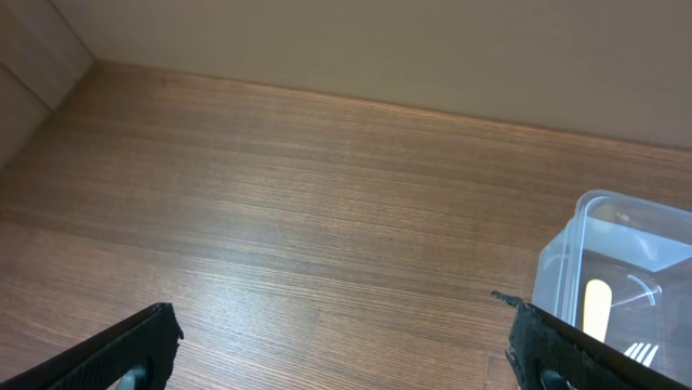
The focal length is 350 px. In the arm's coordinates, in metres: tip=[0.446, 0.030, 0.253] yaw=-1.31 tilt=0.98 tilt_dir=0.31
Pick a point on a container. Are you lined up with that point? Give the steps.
Container: at (621, 245)
Going straight down, the gripper lands at: (363, 374)
Gap right in the image: about 0.244 m
Gap up in the image: about 0.106 m
Image right, in the arm's axes = (cos(yaw), sin(yaw)) = (cos(-1.31), sin(-1.31)) = (0.258, -0.966)
Image up, in the arm's axes = (-sin(yaw), cos(yaw)) = (0.966, 0.258)
Move = gap right * image right + gap up * image up = 0.244 * (0.258, -0.966) + 0.106 * (0.966, 0.258) = (0.165, -0.208) m
New position = tip + move = (0.446, 0.030) + (0.165, -0.208) = (0.611, -0.178) m
Length of the move = sqrt(0.165^2 + (-0.208)^2) = 0.265 m
Lined up (within 0.02 m)? 0.265 >= 0.02, so no
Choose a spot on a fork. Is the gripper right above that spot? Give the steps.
Fork: at (642, 352)
Going straight down, the gripper lands at: (363, 374)
Gap right in the image: about 0.253 m
Gap up in the image: about 0.017 m
Image right, in the arm's axes = (cos(yaw), sin(yaw)) = (cos(-1.31), sin(-1.31)) = (0.258, -0.966)
Image up, in the arm's axes = (-sin(yaw), cos(yaw)) = (0.966, 0.258)
Move = gap right * image right + gap up * image up = 0.253 * (0.258, -0.966) + 0.017 * (0.966, 0.258) = (0.082, -0.240) m
New position = tip + move = (0.446, 0.030) + (0.082, -0.240) = (0.528, -0.210) m
Length of the move = sqrt(0.082^2 + (-0.240)^2) = 0.254 m
Lined up (within 0.02 m)? 0.254 >= 0.02, so no
